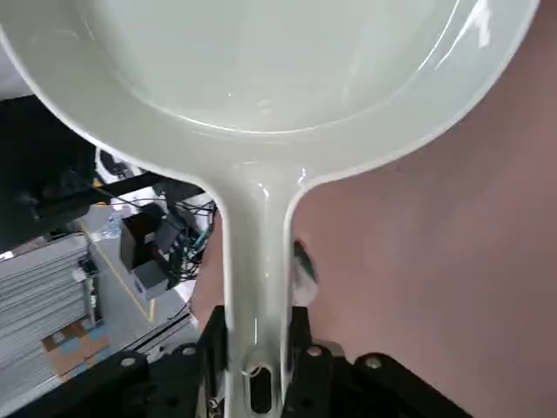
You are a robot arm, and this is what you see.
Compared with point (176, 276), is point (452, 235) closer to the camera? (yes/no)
yes
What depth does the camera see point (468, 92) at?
13.1 centimeters
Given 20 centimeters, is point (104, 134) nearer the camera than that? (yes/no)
yes
